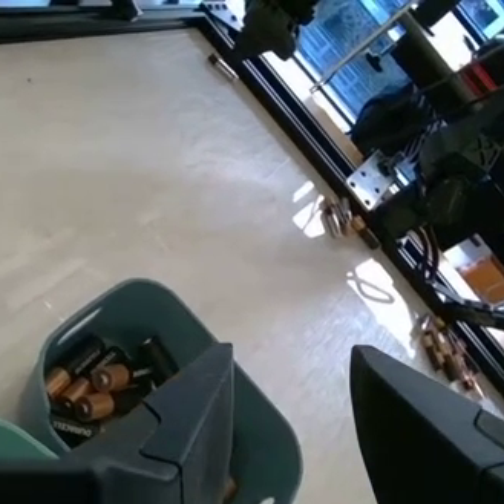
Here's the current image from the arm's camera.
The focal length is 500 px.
left or right from the fingertips to the grey-blue tray seen at (140,328) ... left
sensor-to-grey-blue tray seen at (140,328) distance ... 30.1 cm
